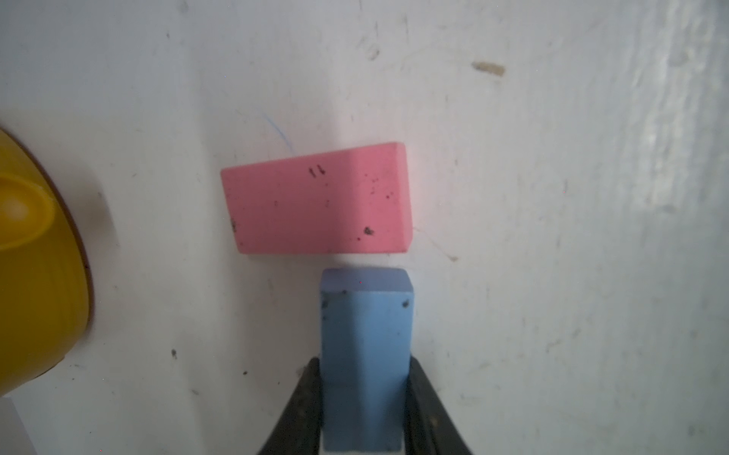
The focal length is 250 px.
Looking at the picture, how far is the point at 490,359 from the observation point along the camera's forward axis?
8.6 cm

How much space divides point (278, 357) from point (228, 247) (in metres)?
0.052

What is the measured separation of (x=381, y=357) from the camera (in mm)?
80

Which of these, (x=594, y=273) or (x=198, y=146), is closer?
(x=594, y=273)

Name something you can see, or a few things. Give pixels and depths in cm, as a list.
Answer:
- light blue block [366,331]: 7.9 cm
- pink block [319,200]: 7.5 cm

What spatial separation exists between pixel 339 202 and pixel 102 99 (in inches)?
4.96

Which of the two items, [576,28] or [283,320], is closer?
[576,28]

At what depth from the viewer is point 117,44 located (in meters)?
0.105

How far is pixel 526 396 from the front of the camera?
85mm

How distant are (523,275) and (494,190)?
0.026 meters

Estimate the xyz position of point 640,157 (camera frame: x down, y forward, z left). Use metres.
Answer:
(-0.015, 0.062, -0.068)

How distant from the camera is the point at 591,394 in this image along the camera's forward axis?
7.8 centimetres

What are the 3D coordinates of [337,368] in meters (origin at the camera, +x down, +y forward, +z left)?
(0.043, 0.081, 0.008)

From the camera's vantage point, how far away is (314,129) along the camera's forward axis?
8.6 cm

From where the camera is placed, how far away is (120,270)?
139mm

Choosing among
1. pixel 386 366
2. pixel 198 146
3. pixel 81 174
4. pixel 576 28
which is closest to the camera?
pixel 576 28

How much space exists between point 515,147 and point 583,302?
4.6 centimetres

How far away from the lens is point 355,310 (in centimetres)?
7.8
